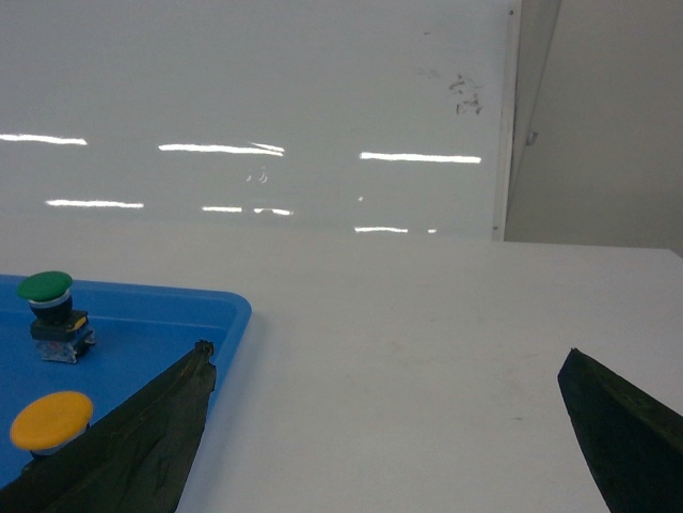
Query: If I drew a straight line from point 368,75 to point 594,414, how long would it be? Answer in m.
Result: 0.604 m
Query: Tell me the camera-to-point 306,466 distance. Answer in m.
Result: 0.309 m
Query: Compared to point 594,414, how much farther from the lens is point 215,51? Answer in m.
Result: 0.504 m
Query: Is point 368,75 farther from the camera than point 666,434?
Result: yes
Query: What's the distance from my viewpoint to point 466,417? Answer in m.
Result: 0.358 m
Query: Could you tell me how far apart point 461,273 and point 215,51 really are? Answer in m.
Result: 0.452 m
